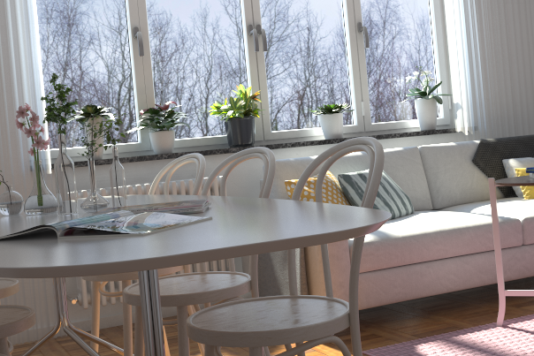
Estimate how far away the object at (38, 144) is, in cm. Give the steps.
Opposite edges: (28, 104), (38, 212)
True size ~ 34.0 cm
Apparent size = sqrt((38 - 28)**2 + (212 - 104)**2) = 108 px
Focal length ~ 780 px
Distance = focal length * true size / apparent size = 780 * 34.0 / 108 = 245.6 cm
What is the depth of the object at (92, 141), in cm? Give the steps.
Opposite edges: (91, 104), (87, 209)
True size ~ 30.5 cm
Apparent size = sqrt((91 - 87)**2 + (209 - 104)**2) = 105 px
Distance = focal length * true size / apparent size = 780 * 30.5 / 105 = 226.6 cm
